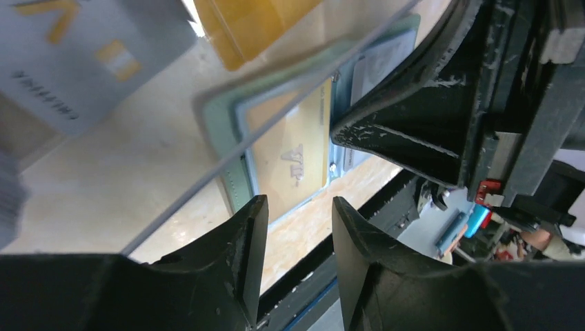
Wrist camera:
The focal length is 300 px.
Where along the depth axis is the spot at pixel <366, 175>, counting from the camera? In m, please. 0.276 metres.
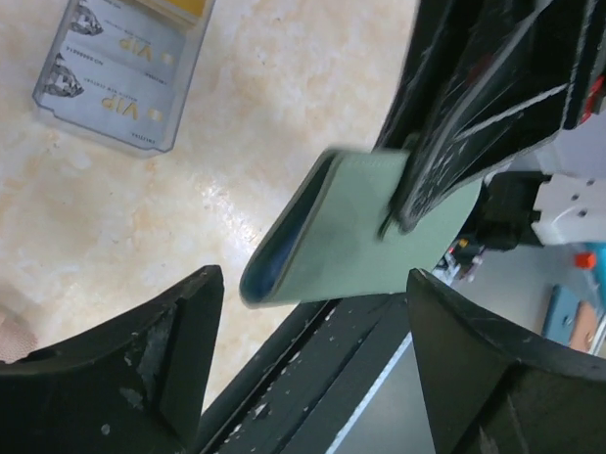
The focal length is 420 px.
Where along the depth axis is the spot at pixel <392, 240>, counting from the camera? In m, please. 0.179 metres.
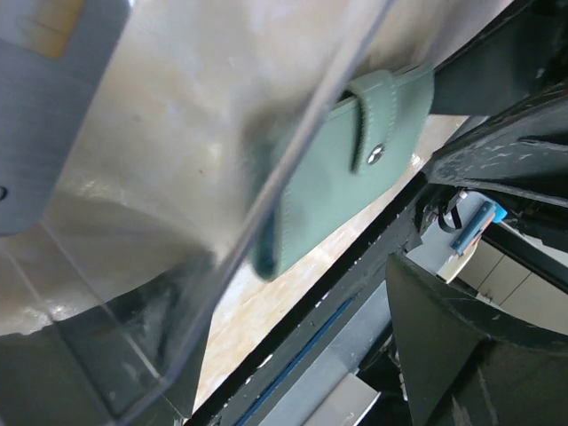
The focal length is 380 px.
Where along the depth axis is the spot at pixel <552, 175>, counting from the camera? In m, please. 0.149 metres.
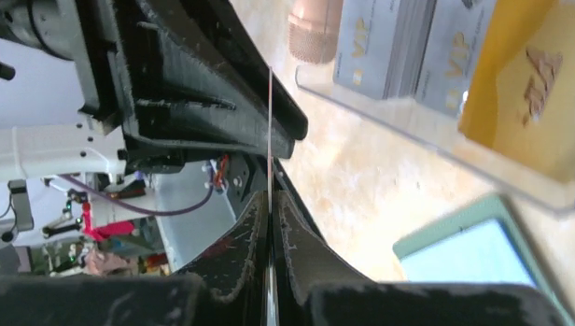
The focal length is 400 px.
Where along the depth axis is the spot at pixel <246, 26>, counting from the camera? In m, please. 0.495 metres.
